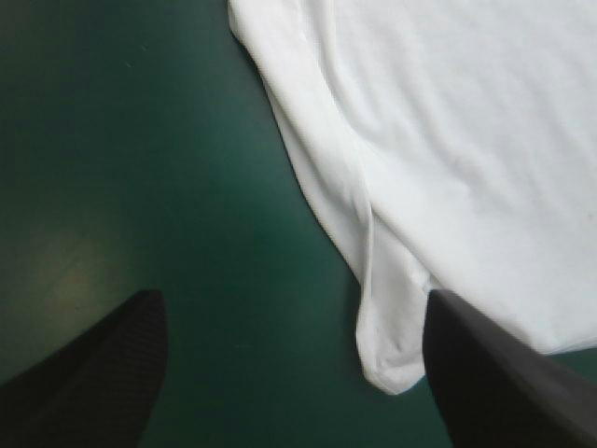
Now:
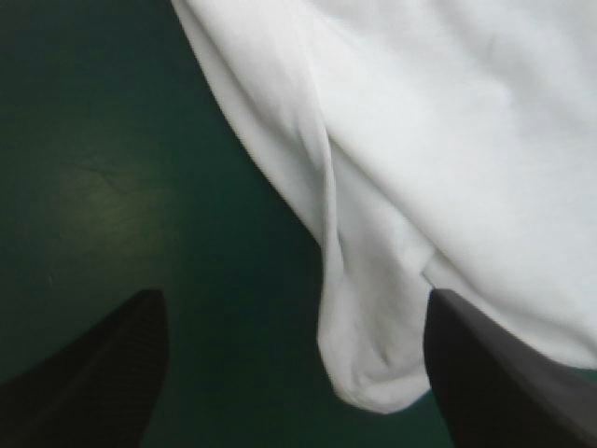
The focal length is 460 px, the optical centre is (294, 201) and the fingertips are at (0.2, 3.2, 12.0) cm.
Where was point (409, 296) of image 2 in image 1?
[415, 302]
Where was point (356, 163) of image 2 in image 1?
[384, 222]
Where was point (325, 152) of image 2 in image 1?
[369, 214]
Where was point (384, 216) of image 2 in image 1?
[401, 253]
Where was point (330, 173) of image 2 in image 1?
[370, 226]
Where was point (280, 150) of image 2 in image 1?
[337, 214]
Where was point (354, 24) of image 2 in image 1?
[381, 146]
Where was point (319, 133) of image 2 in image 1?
[366, 203]
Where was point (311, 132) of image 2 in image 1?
[361, 202]
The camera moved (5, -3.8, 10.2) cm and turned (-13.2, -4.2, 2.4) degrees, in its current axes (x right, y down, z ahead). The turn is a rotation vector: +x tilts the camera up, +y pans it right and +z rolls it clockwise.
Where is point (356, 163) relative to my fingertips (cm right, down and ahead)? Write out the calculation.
In image 1: (384, 222)
Lens distortion: small
Without the rotation = (384, 222) rotated by (13.2, 4.2, -2.4) degrees = (420, 110)
Parallax in x = 420 - 356 = 64 px
Pixels from centre = 420 - 294 = 126 px
Depth = (focal length × move right - pixels from centre × move ahead) / parallax = (460 × 5 - 126 × 10.2) / 64 = (2300 - 1285.2) / 64 = 1014.8 / 64 = 15.9 cm
Right of the camera = (x - centre x) × depth / focal length = (356 - 294) × 15.9 / 460 = 2.1 cm
Down from the camera = (y - centre y) × depth / focal length = (163 - 201) × 15.9 / 460 = -1.3 cm
Offset = (right, down, depth) - fingertips = (2.1, -1.3, 15.9) - (0.2, 3.2, 12.0) = (1.9, -4.5, 3.9) cm
Would the fingertips close on that exact spot? no
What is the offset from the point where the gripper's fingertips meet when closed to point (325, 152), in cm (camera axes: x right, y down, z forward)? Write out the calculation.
In image 1: (369, 214)
Lens distortion: small
Without the rotation = (369, 214) rotated by (13.2, 4.2, -2.4) degrees = (404, 102)
Parallax in x = 404 - 325 = 79 px
Pixels from centre = 404 - 294 = 110 px
Depth = (focal length × move right - pixels from centre × move ahead) / parallax = (460 × 5 - 110 × 10.2) / 79 = (2300 - 1122) / 79 = 1178 / 79 = 14.9 cm
Right of the camera = (x - centre x) × depth / focal length = (325 - 294) × 14.9 / 460 = 1.0 cm
Down from the camera = (y - centre y) × depth / focal length = (152 - 201) × 14.9 / 460 = -1.6 cm
Offset = (right, down, depth) - fingertips = (1.0, -1.6, 14.9) - (0.2, 3.2, 12.0) = (0.8, -4.8, 2.9) cm
Would the fingertips close on that exact spot? no
